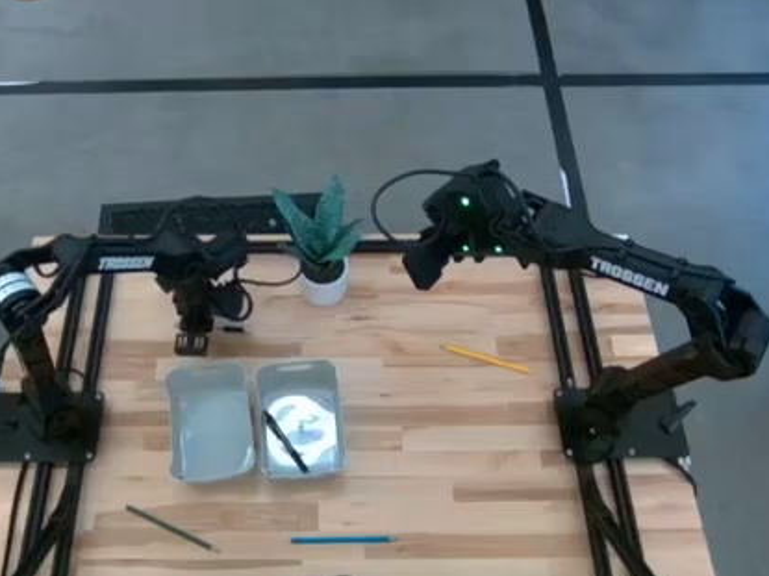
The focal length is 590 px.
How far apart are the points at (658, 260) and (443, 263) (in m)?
0.292
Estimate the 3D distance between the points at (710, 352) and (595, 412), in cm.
26.5
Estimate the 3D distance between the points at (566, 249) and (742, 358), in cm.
22.6
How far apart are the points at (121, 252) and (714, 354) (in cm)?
73.3
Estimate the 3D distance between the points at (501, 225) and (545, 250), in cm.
6.4
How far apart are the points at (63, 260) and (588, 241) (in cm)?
63.9
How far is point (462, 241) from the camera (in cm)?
84.0
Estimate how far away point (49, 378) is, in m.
0.867
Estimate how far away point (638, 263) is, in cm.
68.2
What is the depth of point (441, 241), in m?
0.874
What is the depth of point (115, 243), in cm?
79.2
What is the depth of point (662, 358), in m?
0.802
